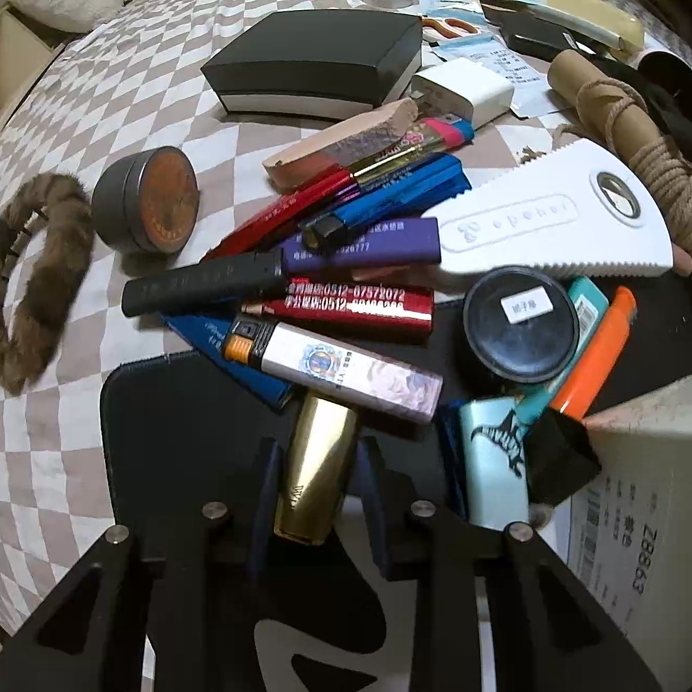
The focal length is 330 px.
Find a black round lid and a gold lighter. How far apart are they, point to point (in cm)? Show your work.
Black round lid: pixel (521, 325), depth ~ 9.8 cm
Gold lighter: pixel (316, 474), depth ~ 11.0 cm
Gap across the image ~ 8.9 cm
Depth gap = 11.0 - 9.8 = 1.2 cm
Straight-line distance = sqrt(gap across the image**2 + depth gap**2) = sqrt(8.9**2 + 1.2**2) = 9.0 cm
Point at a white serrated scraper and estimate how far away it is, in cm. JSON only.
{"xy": [558, 224], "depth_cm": 10.4}
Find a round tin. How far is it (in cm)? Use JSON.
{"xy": [148, 200], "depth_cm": 11.5}
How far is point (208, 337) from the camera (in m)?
0.129
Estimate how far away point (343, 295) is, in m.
0.123
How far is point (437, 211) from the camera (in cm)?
12.0
